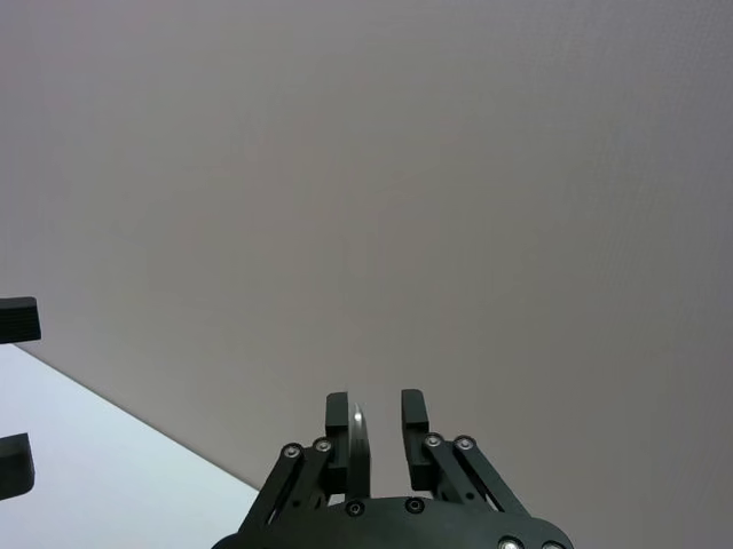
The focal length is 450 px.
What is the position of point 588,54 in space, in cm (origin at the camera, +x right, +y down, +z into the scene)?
(11.1, -11.0, 22.1)

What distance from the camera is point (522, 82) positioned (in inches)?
9.33

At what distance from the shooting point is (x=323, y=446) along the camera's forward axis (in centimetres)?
14.0

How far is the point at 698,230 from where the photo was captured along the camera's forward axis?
8.30 inches

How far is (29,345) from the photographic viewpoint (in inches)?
19.19

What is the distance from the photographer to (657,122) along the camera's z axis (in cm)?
21.2

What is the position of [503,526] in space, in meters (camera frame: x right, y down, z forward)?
(0.030, 0.055, 0.097)

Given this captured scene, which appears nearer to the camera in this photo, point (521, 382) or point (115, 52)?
point (521, 382)

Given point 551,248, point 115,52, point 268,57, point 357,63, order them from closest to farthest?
point 551,248, point 357,63, point 268,57, point 115,52

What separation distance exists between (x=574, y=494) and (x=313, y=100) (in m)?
0.288

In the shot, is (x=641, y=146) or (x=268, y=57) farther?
(x=268, y=57)

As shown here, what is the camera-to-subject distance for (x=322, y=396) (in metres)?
0.327

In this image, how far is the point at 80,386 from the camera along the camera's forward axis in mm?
443

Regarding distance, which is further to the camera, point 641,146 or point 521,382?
point 521,382

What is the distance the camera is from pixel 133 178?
0.383 m

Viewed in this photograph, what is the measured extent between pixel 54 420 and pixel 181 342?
0.133 m

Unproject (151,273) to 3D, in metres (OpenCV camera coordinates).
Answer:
(-0.184, -0.001, 0.391)

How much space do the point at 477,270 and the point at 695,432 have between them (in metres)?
0.135

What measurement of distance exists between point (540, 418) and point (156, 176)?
337mm

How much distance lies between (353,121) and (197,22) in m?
0.152

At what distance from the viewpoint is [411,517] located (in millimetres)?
100

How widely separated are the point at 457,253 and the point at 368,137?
0.300 feet

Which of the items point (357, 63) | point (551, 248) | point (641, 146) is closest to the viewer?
point (641, 146)
